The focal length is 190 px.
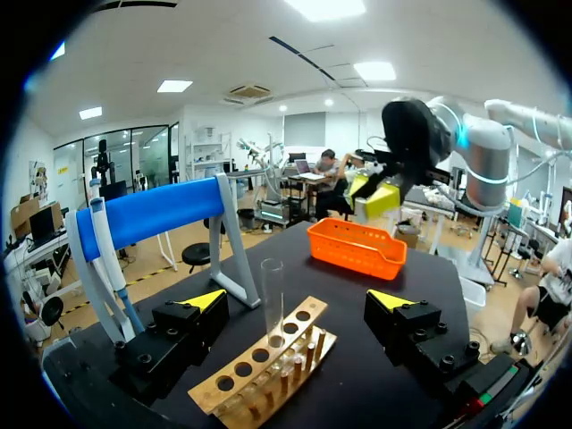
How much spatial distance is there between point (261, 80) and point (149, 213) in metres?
3.795

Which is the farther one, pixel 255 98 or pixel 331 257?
pixel 255 98

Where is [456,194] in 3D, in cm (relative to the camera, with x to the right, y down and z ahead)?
(353.0, -63.1, 299.7)

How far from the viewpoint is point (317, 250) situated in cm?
56.1

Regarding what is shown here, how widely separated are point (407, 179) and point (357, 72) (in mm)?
3397

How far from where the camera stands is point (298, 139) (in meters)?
5.849

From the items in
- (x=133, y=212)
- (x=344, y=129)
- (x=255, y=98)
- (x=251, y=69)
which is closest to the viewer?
(x=133, y=212)

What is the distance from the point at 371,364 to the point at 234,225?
1.158 feet

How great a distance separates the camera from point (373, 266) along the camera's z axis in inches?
18.43

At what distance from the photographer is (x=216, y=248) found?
0.414m

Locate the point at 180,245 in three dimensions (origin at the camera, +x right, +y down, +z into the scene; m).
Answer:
(-1.527, 0.295, 2.191)

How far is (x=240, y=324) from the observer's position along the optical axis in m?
0.328

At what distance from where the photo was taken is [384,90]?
8.742ft

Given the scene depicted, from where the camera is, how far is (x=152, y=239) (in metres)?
2.262

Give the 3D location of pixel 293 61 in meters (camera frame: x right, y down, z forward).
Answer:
(-0.017, -2.448, 2.088)

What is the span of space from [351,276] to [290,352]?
289 mm

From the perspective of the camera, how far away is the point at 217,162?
4384mm

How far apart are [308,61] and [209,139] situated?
10.274 feet

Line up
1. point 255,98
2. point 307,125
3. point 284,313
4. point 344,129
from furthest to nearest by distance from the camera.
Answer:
point 307,125, point 344,129, point 255,98, point 284,313

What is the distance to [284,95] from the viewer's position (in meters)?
3.772

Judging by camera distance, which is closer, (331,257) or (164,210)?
(164,210)

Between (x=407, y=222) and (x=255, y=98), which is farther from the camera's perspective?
(x=255, y=98)

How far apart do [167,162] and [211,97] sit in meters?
2.504
